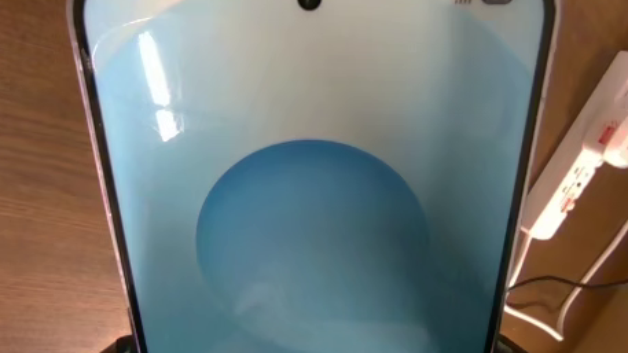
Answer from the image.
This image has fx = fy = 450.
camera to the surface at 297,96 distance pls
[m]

0.07 m

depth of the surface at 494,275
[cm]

8 cm

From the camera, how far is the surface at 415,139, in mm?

73 mm

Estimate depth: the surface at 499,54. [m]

0.07 m

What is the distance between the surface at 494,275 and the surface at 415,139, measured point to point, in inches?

1 in

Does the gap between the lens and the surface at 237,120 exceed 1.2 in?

Yes

